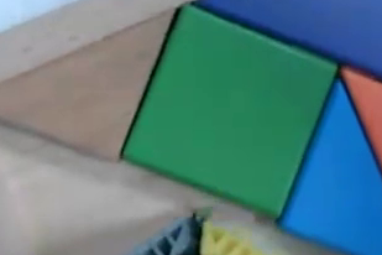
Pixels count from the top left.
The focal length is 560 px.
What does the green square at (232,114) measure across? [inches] 1.4in
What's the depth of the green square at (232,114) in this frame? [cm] 11.9cm
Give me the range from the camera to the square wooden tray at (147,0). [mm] 121mm
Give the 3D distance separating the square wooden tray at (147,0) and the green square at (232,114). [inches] 1.2in
